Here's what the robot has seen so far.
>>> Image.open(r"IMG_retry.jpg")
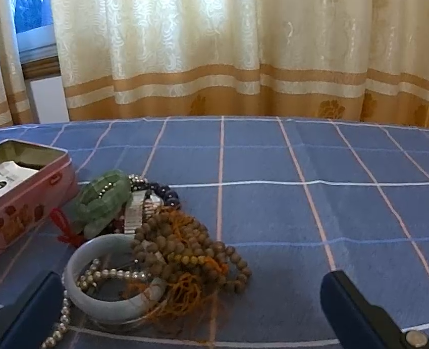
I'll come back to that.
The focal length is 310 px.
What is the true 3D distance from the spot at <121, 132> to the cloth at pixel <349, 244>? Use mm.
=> 357
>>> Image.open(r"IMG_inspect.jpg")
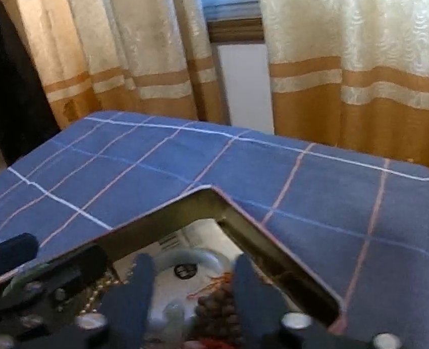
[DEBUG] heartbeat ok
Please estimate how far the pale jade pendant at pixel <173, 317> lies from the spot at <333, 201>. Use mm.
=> 170
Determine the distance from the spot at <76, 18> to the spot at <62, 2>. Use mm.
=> 117
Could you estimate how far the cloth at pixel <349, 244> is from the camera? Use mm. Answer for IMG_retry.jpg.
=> 239
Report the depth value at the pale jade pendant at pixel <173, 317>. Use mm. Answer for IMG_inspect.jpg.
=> 185
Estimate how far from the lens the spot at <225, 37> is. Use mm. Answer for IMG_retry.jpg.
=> 791
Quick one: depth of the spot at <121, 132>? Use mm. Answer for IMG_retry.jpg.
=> 455
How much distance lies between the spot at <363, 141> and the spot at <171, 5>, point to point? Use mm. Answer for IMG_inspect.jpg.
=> 515
